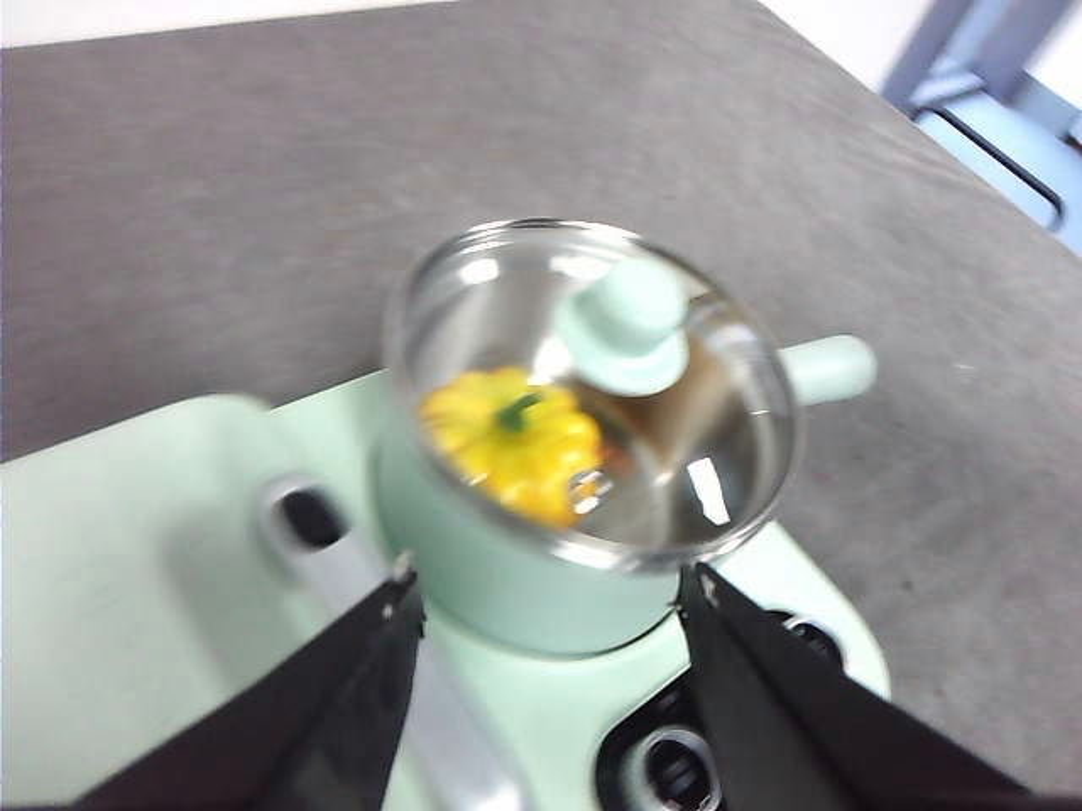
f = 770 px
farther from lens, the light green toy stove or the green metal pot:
The green metal pot.
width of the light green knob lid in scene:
0.04 meters.
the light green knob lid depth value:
0.25 meters.
